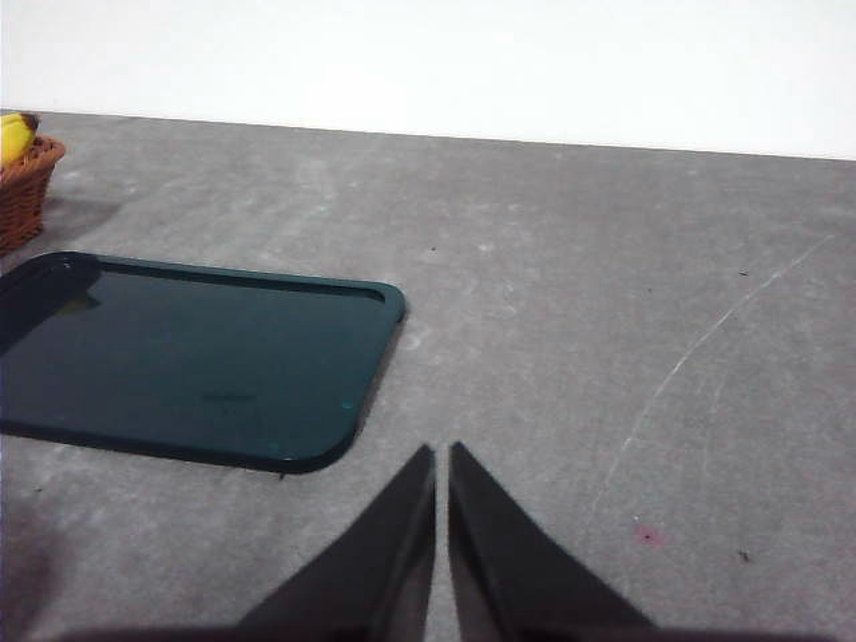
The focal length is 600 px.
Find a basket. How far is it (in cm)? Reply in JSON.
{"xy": [24, 179], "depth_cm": 42.5}
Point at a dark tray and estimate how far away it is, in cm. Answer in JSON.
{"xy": [201, 364], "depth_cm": 33.3}
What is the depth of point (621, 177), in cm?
59.7
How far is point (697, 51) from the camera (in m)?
0.614
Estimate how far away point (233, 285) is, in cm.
40.5
